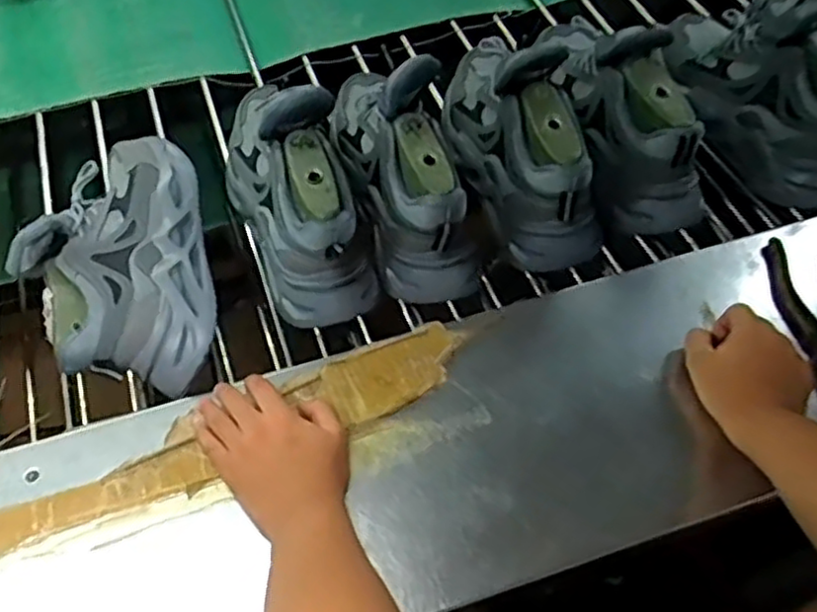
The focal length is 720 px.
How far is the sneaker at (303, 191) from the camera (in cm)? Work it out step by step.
Opposite edges: (265, 84), (332, 325)
Real span parallel to the image plane ≈ 25.1 cm
Apparent span = √((332 - 265)² + (325 - 84)²) = 250 px
Distance from the camera = focal length · real span / apparent span = 720 · 25.1 / 250 = 72.3 cm
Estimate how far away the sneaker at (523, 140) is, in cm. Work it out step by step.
Opposite edges: (492, 36), (542, 274)
Real span parallel to the image plane ≈ 25.7 cm
Apparent span = √((542 - 492)² + (274 - 36)²) = 243 px
Distance from the camera = focal length · real span / apparent span = 720 · 25.7 / 243 = 76.1 cm
